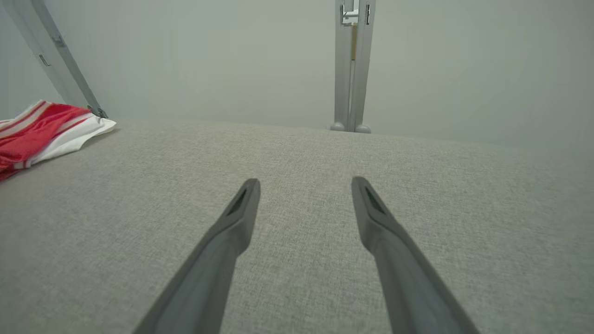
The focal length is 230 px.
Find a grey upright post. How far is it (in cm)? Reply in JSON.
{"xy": [351, 65], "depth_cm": 51.9}
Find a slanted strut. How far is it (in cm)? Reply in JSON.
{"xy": [60, 60], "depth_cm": 75.2}
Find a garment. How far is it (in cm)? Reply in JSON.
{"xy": [42, 130], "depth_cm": 30.8}
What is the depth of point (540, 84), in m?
0.419
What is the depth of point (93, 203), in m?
0.218
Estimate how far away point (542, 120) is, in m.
0.451
